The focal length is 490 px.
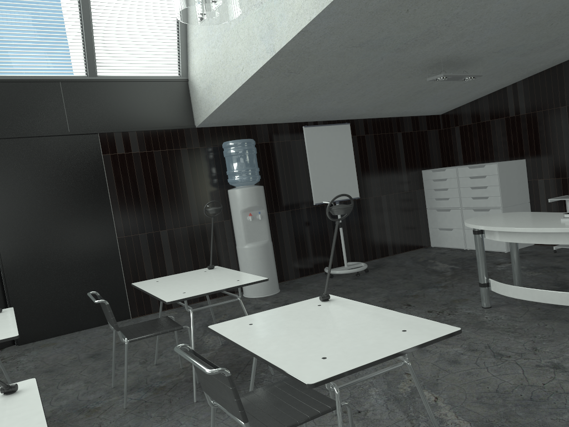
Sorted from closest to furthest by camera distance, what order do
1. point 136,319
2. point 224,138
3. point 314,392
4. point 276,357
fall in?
point 276,357
point 314,392
point 136,319
point 224,138

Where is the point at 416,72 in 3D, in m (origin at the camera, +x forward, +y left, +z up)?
(5.22, -1.40, 1.49)

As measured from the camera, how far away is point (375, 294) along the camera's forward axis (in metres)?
5.07

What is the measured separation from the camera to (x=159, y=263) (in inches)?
213

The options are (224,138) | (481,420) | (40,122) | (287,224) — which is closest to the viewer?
(481,420)

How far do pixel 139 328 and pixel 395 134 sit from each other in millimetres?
5030

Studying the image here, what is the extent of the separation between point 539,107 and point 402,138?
1.81m

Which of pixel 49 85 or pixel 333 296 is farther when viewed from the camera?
pixel 49 85

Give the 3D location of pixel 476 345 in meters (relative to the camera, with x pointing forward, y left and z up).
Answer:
(3.41, -1.33, -0.91)

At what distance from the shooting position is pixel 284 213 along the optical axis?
621 cm

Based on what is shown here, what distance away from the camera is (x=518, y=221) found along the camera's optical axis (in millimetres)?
3912

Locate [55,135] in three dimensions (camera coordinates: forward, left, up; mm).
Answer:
(4906, 2282, 772)

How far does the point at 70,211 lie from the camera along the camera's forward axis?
4.97 meters

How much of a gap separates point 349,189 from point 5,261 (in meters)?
3.87

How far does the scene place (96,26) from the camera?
4969 millimetres

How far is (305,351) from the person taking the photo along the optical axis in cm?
184

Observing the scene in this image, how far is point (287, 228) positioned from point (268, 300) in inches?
46.1

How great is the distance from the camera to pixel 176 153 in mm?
5514

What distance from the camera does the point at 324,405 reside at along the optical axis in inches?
76.0

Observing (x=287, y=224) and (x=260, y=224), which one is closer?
(x=260, y=224)

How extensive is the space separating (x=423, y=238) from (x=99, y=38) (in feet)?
16.9

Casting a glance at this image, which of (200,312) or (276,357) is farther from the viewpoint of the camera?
(200,312)

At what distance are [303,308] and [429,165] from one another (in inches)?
222
